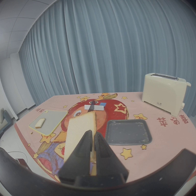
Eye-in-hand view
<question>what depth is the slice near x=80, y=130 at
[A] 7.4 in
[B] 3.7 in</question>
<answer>[B] 3.7 in</answer>
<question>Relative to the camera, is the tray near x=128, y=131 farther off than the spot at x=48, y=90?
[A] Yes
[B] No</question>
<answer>[B] No</answer>
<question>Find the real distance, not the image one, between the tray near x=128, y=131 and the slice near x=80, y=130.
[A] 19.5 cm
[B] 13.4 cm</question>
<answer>[A] 19.5 cm</answer>
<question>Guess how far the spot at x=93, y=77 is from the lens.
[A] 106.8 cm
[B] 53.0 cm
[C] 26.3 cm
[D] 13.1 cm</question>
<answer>[A] 106.8 cm</answer>
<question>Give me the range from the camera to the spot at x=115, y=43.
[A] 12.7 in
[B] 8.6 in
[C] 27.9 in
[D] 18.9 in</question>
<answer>[C] 27.9 in</answer>
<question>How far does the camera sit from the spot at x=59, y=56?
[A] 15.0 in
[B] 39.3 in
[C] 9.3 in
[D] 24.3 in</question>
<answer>[B] 39.3 in</answer>
